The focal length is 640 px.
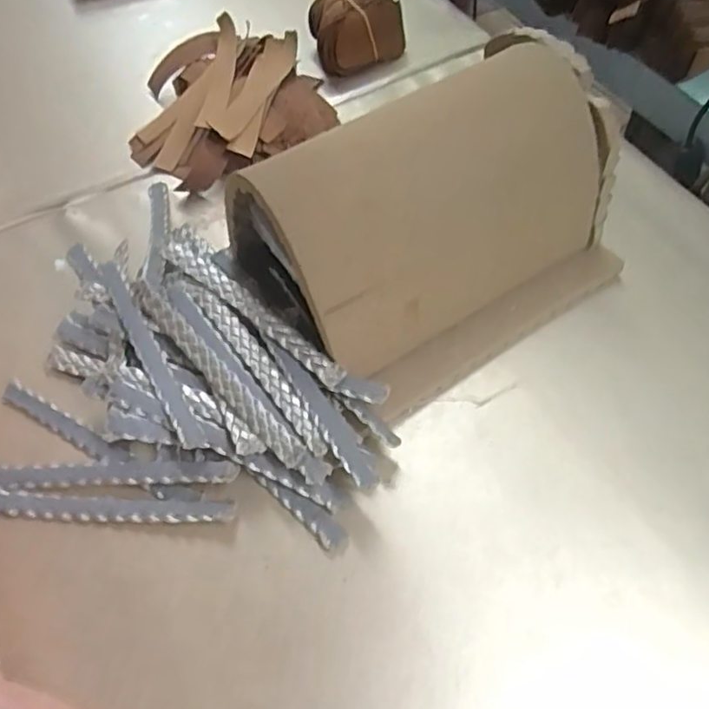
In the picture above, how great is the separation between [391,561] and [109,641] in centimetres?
14.0

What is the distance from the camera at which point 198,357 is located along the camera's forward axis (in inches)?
13.49

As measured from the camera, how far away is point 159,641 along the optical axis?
302 mm

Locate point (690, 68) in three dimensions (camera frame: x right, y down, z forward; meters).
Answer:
(0.229, -0.195, 0.435)

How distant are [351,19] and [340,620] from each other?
1.423ft

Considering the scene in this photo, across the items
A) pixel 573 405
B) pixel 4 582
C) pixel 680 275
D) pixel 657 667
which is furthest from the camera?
pixel 680 275

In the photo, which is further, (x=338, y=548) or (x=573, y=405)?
(x=573, y=405)

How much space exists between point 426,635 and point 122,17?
0.576m

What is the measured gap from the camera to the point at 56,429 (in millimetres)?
359

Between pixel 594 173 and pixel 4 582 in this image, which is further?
pixel 594 173

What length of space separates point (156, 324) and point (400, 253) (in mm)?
140

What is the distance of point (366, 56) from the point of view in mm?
518

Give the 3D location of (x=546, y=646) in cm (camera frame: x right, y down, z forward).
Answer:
(8.8, 13.5, 29.1)

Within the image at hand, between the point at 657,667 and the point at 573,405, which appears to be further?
the point at 573,405

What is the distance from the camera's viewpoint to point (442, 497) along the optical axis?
13.18 inches

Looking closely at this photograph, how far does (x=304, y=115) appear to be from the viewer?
0.471 meters

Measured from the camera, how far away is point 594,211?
0.381 meters

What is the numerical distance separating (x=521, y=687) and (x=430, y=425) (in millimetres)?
135

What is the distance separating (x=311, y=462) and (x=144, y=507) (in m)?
0.092

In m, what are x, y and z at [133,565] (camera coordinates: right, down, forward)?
(-0.112, 0.107, 0.323)

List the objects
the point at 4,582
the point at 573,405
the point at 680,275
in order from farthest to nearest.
the point at 680,275 > the point at 573,405 > the point at 4,582

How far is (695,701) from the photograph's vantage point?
0.916ft

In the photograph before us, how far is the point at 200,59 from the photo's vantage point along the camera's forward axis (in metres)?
0.500
